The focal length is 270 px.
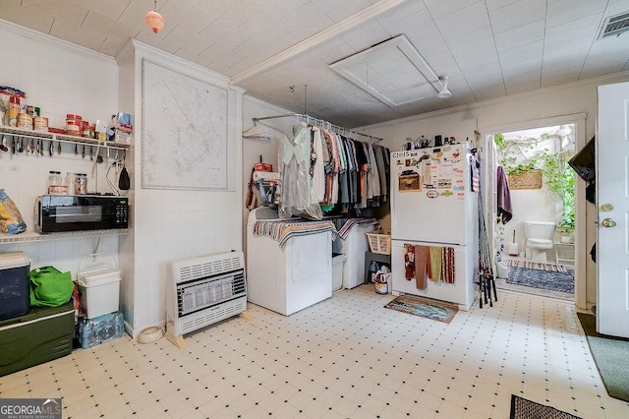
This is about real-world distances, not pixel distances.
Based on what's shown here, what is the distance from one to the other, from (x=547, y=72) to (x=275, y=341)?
3.69 meters

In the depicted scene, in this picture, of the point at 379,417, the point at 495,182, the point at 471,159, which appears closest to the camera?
the point at 379,417

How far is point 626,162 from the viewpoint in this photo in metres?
2.26

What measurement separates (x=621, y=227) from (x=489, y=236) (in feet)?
4.76

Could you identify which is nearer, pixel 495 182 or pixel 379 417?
pixel 379 417

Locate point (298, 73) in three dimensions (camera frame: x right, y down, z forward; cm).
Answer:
(-16, -138, 279)

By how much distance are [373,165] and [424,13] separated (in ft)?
6.57

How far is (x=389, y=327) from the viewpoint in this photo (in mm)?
2578

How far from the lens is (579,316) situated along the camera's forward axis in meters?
2.79

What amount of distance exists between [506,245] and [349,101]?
4795 mm

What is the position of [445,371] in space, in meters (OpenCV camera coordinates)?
(0.91, 1.12, 1.90)

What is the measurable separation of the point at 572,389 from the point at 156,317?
3169 millimetres

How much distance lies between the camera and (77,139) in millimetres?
2197

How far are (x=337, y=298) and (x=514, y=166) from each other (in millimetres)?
5110

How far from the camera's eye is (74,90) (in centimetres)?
235

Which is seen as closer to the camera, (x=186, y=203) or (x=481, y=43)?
(x=481, y=43)

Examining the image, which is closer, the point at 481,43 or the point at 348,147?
the point at 481,43

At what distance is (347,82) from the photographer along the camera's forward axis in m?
2.99

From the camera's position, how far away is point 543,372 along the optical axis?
1.87 metres

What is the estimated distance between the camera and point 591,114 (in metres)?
2.93

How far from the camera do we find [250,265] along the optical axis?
10.4 ft

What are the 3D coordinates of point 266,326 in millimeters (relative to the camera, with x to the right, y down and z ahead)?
(-453, 1107, 2609)

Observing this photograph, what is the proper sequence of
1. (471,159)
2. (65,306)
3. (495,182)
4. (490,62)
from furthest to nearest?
(495,182)
(471,159)
(490,62)
(65,306)
